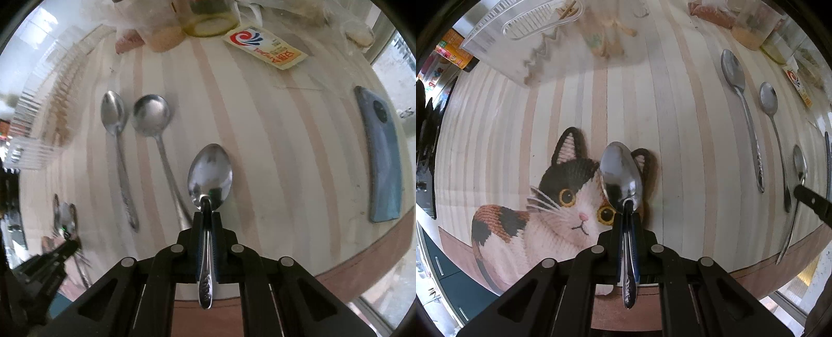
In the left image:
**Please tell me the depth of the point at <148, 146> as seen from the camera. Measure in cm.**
14.7 cm.

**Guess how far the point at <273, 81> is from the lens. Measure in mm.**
130 mm.

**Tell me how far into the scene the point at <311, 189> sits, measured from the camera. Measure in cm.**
11.7 cm.

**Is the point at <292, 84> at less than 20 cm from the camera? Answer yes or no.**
Yes.

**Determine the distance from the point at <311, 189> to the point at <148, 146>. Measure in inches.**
6.1 in.

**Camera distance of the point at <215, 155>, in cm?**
11.7 cm.

